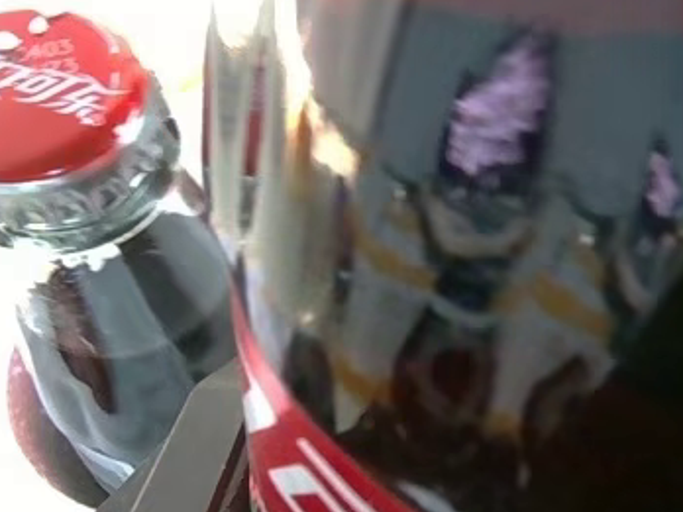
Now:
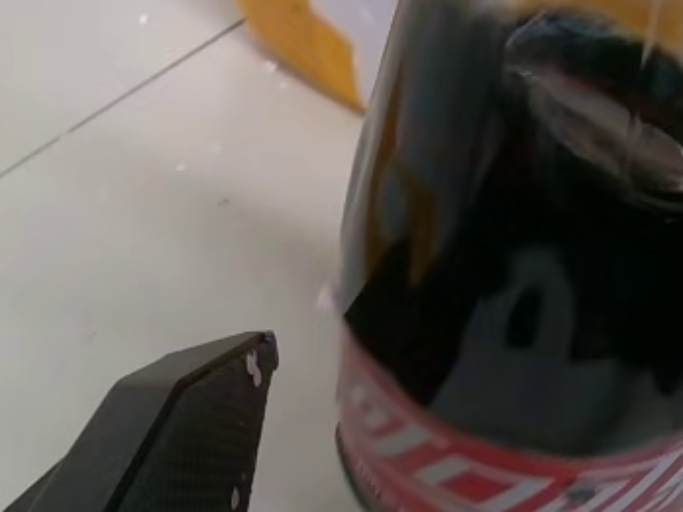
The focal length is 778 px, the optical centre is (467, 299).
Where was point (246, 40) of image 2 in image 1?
out of view
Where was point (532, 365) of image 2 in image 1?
moved
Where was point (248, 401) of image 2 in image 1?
on the gripper
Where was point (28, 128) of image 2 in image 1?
out of view
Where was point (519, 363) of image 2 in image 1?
moved
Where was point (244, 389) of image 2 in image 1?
on the gripper
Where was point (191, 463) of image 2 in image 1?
on the gripper
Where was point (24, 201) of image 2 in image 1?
out of view
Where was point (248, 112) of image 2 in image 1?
out of view
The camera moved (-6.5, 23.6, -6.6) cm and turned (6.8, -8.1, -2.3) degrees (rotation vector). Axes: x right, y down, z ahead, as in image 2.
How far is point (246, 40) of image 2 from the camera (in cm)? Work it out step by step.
Match in image 1: out of view, so can't triangulate
Depth by eye ≈ 27.0 cm
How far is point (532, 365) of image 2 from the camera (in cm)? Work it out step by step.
Match in image 1: it moved, so can't triangulate
Depth by eye ≈ 7.4 cm
